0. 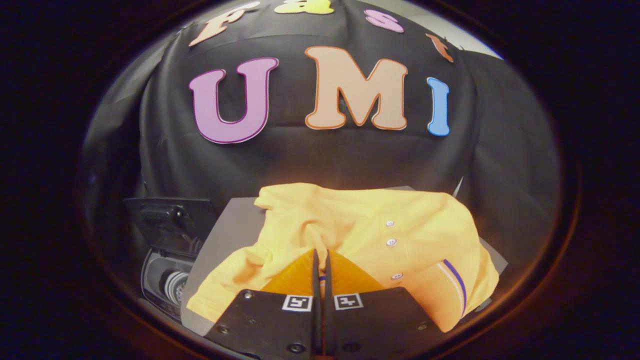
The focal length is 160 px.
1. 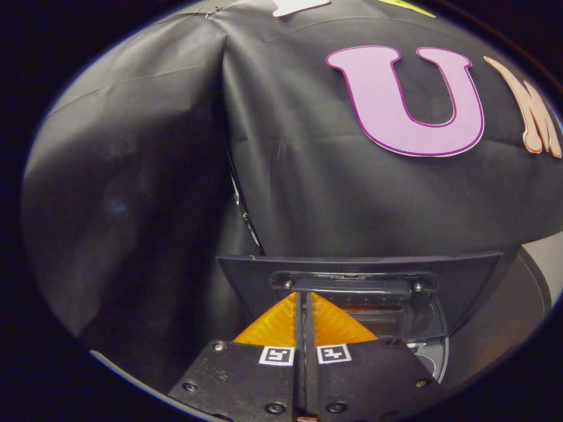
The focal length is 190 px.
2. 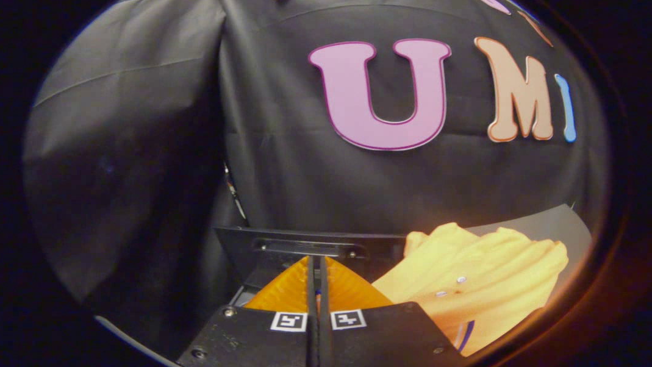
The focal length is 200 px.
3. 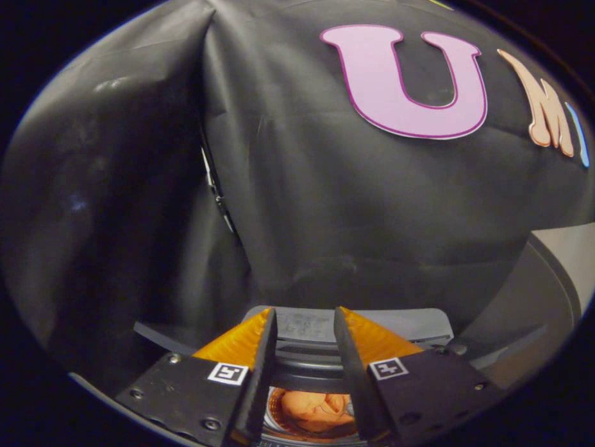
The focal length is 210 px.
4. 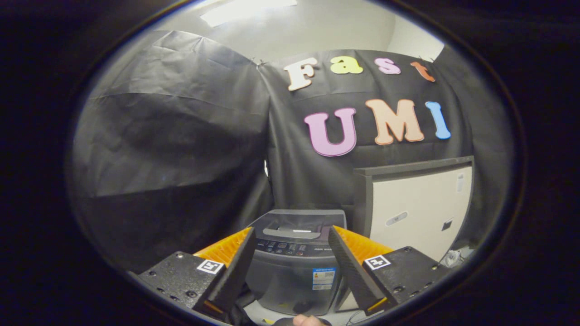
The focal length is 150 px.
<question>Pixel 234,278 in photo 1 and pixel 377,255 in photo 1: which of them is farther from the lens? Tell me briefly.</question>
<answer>Probably pixel 377,255 in photo 1.</answer>
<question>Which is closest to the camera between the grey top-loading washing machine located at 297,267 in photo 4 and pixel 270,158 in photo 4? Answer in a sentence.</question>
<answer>That's the grey top-loading washing machine located at 297,267 in photo 4.</answer>
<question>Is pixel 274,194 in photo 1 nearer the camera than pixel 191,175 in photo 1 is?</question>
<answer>No.</answer>
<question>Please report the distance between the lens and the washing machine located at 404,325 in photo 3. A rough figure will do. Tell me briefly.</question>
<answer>Somewhere near 25 cm.</answer>
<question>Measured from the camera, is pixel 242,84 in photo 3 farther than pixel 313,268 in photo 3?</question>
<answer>No.</answer>
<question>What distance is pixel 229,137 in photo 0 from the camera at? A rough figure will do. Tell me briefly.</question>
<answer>Looks like 43 cm.</answer>
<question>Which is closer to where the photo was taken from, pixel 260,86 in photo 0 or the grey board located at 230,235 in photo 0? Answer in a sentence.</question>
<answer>The grey board located at 230,235 in photo 0 sits closer.</answer>
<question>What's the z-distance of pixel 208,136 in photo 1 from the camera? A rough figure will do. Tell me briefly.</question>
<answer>About 32 cm from the camera.</answer>
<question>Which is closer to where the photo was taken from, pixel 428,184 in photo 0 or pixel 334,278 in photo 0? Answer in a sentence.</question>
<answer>Pixel 334,278 in photo 0 sits closer.</answer>
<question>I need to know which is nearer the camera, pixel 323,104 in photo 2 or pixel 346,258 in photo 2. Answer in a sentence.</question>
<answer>Pretty sure it's pixel 346,258 in photo 2.</answer>
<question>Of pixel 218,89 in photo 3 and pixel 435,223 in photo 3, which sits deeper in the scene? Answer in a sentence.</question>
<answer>That would be pixel 435,223 in photo 3.</answer>
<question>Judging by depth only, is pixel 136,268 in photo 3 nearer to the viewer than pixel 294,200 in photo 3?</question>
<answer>Yes.</answer>
